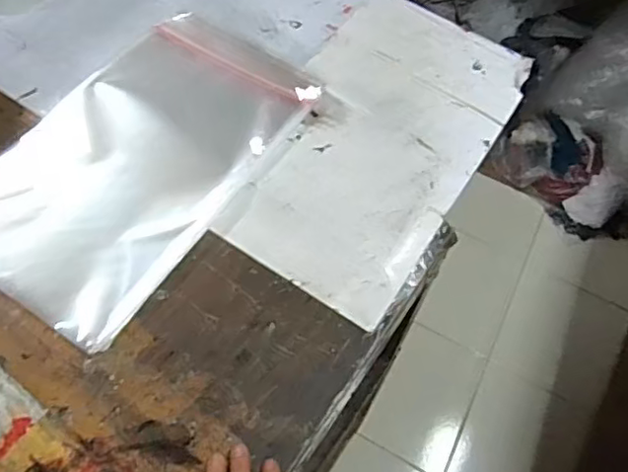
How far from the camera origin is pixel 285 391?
58.0 cm

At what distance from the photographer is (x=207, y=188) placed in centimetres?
68.2

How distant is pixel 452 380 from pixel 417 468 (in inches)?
9.69

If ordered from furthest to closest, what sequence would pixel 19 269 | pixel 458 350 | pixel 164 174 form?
pixel 458 350
pixel 164 174
pixel 19 269

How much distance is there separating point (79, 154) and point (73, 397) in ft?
0.91

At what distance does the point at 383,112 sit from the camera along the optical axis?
755mm

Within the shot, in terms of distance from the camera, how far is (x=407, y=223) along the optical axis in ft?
2.18

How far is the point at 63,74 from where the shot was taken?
2.558ft

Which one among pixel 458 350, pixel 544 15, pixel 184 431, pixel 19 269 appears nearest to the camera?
pixel 184 431

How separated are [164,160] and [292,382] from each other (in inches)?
11.44

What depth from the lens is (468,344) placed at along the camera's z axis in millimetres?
1501

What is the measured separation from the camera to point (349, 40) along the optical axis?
2.674 ft

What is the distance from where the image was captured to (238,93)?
73.7cm

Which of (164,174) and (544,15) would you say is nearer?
(164,174)

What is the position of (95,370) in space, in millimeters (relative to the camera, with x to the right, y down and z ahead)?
(-203, 124, 580)

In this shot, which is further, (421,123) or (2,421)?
(421,123)

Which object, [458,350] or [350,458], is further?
[458,350]

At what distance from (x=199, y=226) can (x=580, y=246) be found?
4.203 ft

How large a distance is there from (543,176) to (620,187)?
0.650 feet

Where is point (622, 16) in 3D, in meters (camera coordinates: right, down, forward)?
(0.892, -0.633, 1.674)

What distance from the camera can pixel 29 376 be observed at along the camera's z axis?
22.76 inches

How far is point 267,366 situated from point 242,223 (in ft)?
0.54

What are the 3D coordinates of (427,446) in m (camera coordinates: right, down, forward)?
(0.260, 0.478, 1.423)
